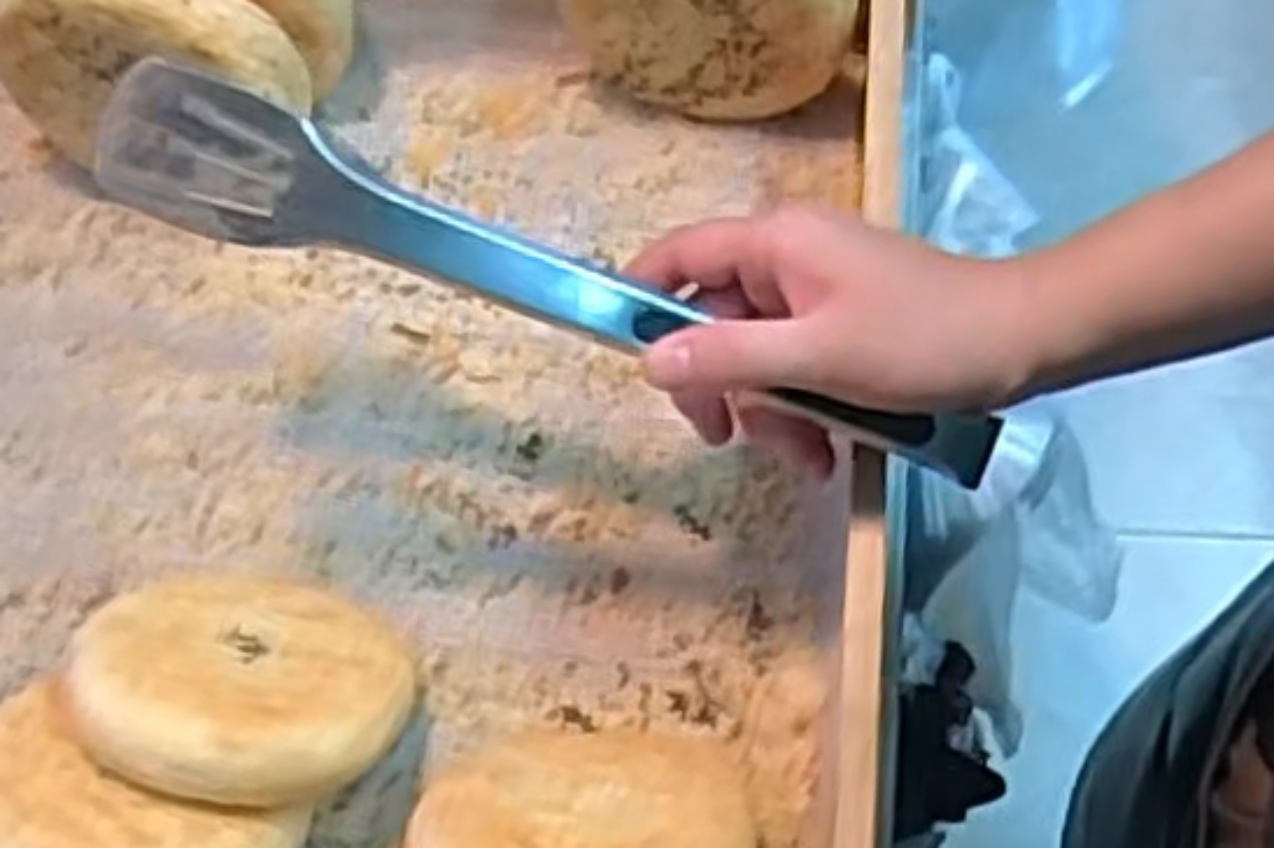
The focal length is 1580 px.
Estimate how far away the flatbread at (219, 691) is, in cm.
53.8
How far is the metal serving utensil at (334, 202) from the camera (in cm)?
47.4
